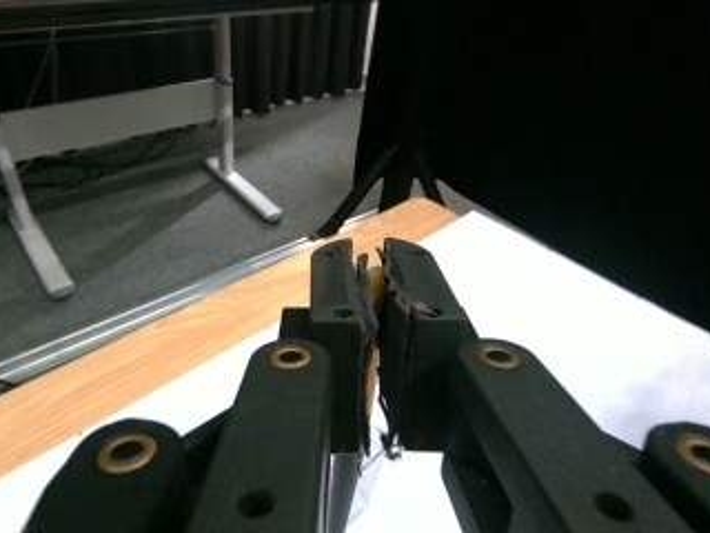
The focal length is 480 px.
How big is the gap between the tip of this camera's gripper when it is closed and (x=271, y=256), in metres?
1.524

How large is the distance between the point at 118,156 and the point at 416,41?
4.361 feet

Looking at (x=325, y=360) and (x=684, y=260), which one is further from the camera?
(x=684, y=260)

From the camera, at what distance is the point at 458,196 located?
194.1cm

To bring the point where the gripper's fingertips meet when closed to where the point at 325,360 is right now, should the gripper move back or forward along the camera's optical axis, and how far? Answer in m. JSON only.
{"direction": "back", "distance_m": 0.044}

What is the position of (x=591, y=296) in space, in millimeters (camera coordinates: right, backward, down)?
(297, -628, 38)

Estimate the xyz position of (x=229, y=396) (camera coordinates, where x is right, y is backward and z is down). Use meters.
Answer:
(-0.116, -0.437, 0.120)

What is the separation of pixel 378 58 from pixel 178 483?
1.596m

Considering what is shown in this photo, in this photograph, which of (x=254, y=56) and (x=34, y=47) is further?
(x=254, y=56)

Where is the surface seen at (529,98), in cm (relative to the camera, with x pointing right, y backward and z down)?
(46.2, -131.8, -44.8)

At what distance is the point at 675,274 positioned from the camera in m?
1.194

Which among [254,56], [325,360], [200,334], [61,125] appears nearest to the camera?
[325,360]

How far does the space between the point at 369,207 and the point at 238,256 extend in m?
0.625

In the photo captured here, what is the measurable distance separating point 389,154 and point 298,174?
0.536m

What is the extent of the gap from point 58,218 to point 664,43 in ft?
5.920

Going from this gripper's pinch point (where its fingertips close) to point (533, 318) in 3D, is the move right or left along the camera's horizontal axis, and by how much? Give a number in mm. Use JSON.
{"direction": "right", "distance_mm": 207}

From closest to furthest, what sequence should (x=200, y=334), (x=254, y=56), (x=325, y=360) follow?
(x=325, y=360)
(x=200, y=334)
(x=254, y=56)

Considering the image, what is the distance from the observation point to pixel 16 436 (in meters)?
0.396

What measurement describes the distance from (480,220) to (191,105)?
1.352m

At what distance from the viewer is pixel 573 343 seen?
1.828 feet

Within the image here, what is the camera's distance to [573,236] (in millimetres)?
1370

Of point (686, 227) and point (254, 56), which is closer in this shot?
point (686, 227)

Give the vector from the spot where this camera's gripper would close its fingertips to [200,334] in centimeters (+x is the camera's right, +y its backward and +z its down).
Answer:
(-17.1, -40.3, 6.6)

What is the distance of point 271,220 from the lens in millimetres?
1736

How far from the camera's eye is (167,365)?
477 mm

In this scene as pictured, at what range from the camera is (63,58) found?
1639 mm

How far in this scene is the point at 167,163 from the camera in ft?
6.570
